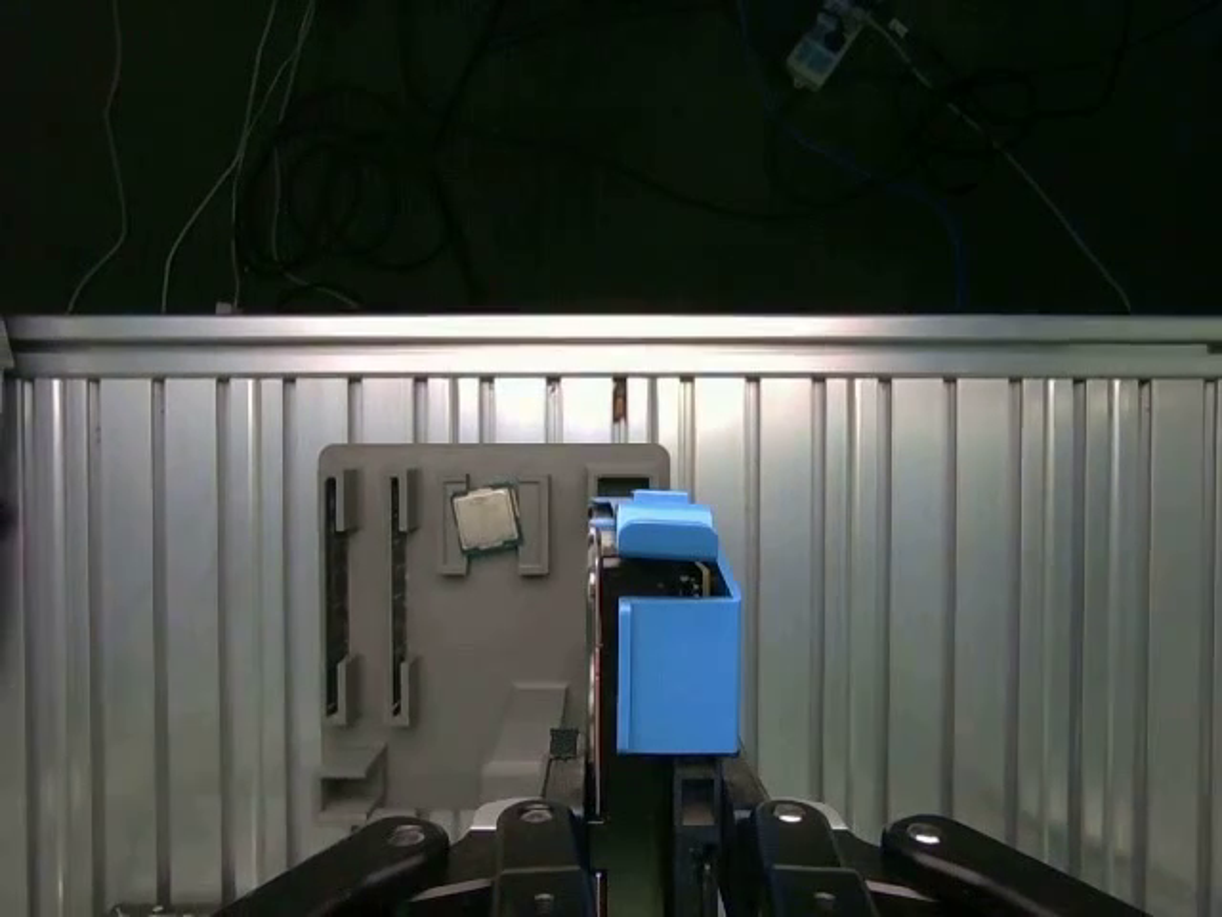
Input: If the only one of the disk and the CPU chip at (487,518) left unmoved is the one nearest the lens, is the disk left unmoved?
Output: yes
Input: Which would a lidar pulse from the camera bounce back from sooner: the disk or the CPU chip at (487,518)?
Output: the disk
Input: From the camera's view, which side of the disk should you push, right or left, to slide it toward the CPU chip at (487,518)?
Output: right
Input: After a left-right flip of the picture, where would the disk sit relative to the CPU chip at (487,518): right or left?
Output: left
